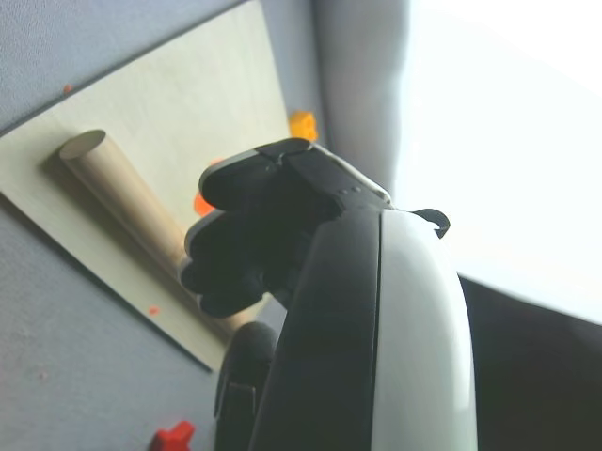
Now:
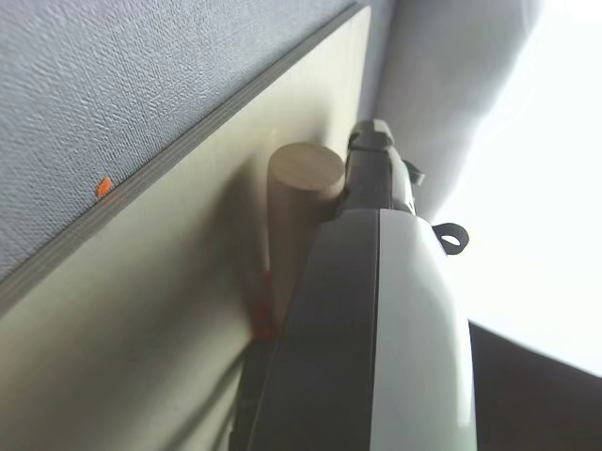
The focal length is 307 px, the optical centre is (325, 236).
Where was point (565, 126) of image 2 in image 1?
[482, 64]
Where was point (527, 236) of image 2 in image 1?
[492, 177]
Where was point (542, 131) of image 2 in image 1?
[464, 72]
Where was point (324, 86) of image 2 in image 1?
[234, 53]
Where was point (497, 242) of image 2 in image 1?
[468, 188]
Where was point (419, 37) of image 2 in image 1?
[344, 15]
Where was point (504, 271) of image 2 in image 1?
[486, 218]
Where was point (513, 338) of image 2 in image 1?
[522, 297]
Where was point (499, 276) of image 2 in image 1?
[484, 225]
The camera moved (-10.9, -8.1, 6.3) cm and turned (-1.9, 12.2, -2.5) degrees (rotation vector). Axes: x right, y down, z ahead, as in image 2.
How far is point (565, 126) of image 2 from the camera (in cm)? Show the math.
In image 1: (482, 64)
Lens distortion: too large to triangulate
Depth: about 25.4 cm
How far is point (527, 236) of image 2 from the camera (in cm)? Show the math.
In image 1: (492, 177)
Lens distortion: small
Without the rotation = (492, 177) rotated by (1.9, -12.2, 2.5) degrees = (418, 177)
Parallax in x = 418 - 527 = -109 px
Pixels from centre = 418 - 325 = 93 px
Depth = (focal length * move right - pixels from centre * move ahead) / parallax = (307 * (-10.9) - 93 * 6.3) / (-109) = (-3346.3 - 585.9) / (-109) = -3932.2 / (-109) = 36.1 cm
